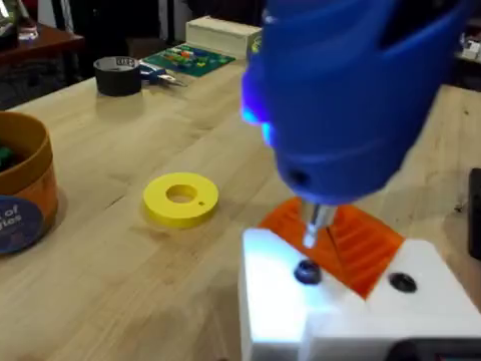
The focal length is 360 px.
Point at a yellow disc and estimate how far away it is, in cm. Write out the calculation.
Pixel: (181, 194)
Edges: (143, 200), (217, 200)
Apparent size = 217 - 143 = 74 px
True size ≈ 8.6 cm
Distance = focal length * true size / apparent size = 360 * 8.6 / 74 = 41.8 cm
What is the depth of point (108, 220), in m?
0.411
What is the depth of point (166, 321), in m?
0.314
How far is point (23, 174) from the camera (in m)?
0.322
